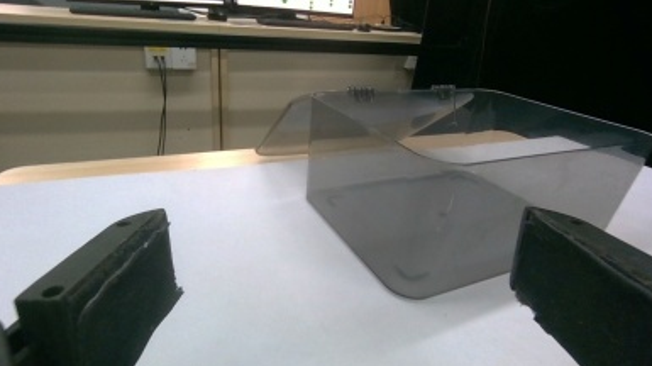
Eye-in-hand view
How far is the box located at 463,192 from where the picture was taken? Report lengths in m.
I'd say 0.208 metres.
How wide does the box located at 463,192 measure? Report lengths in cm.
About 25.6 centimetres across.
